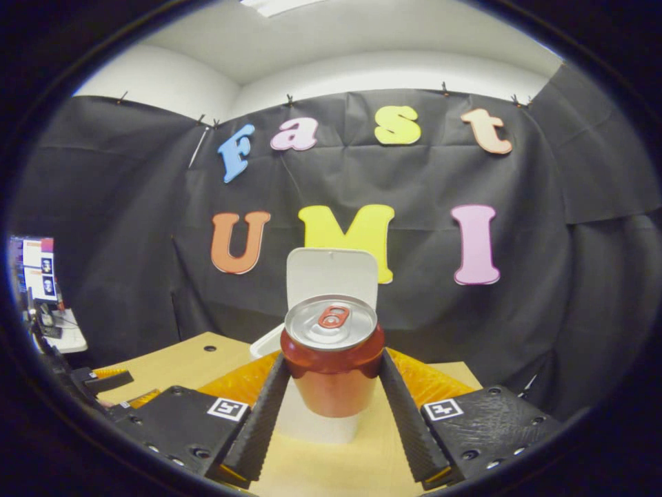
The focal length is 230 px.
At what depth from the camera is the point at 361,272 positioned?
431 mm

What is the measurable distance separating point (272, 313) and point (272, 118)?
43.55 inches

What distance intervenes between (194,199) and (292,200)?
0.56 m

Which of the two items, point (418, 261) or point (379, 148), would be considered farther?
point (379, 148)

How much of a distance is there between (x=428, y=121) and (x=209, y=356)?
1.38 m

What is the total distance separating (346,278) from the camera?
43.9 centimetres

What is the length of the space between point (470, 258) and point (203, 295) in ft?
3.66

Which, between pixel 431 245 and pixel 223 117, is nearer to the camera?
pixel 431 245

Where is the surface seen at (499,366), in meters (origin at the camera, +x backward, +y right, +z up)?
(-0.535, 0.649, -0.510)

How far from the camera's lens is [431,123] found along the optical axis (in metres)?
0.70

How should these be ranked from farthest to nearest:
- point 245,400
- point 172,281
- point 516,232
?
point 172,281 > point 516,232 > point 245,400

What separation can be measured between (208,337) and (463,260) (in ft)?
3.59

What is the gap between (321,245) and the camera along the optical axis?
0.79m

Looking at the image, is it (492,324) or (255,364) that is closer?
(255,364)

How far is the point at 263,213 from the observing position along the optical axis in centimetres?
88.7

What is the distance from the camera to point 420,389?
7.5cm

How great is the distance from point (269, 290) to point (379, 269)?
432mm

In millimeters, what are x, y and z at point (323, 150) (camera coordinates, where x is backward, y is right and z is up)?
(-847, -34, 469)

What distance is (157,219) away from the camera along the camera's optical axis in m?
0.83

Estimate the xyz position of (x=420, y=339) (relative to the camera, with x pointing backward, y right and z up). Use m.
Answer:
(-0.660, 0.310, -0.357)

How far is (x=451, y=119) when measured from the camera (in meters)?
0.67

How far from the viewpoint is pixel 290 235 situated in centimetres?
83.5

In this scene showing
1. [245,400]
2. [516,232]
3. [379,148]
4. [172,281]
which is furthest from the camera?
[172,281]
